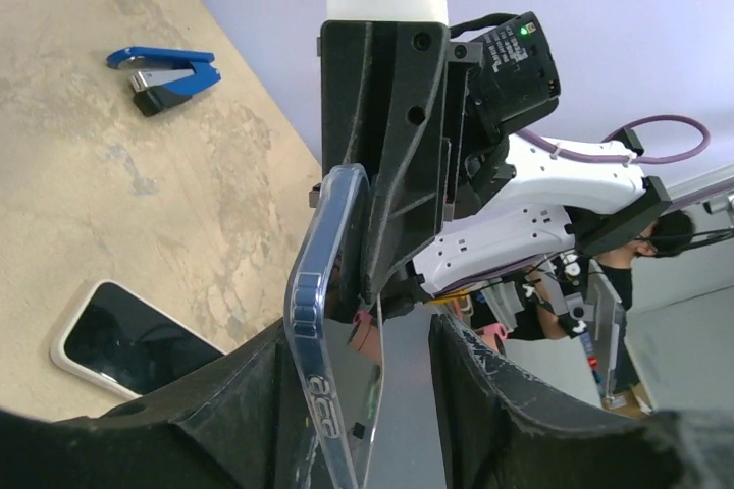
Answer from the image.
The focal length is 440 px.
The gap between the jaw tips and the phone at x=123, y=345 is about 27.8 cm.
